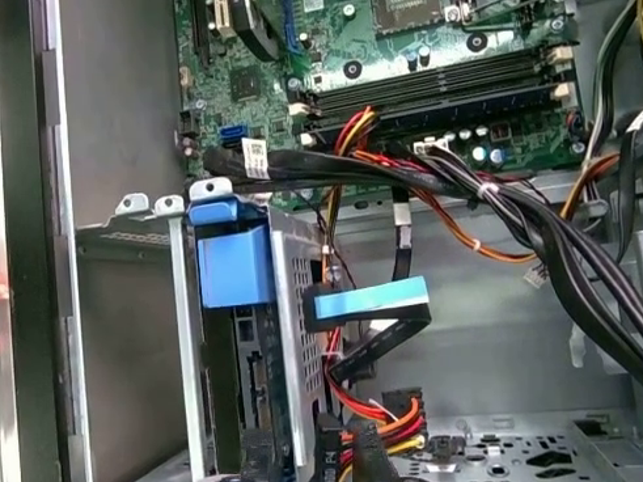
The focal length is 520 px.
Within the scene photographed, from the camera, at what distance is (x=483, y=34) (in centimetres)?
31.4

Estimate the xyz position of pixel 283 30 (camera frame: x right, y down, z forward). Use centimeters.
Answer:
(-2.4, -13.1, 32.3)

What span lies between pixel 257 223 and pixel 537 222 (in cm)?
12.5

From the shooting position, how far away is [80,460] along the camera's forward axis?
0.614 ft

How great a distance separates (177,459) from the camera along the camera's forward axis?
0.839 feet

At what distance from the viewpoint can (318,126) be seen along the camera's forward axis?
322 millimetres

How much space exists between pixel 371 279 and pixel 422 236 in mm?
42

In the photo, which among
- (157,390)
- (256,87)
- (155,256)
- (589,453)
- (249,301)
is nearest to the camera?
(249,301)

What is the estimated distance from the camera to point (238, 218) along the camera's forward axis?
19.5cm

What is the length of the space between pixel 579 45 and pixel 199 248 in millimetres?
257

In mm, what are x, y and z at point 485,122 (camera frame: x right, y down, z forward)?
(93, -68, 306)

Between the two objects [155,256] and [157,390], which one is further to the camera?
[155,256]

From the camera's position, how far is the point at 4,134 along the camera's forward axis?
19.6 centimetres

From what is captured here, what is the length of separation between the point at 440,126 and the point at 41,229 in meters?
0.22

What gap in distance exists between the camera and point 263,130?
340mm

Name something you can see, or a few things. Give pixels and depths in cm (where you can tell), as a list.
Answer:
- blue-tipped flat cable (368, 307)
- disk (219, 379): 19.3 cm

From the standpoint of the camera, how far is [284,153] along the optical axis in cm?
25.9

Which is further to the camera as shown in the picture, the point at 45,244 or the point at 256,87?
the point at 256,87
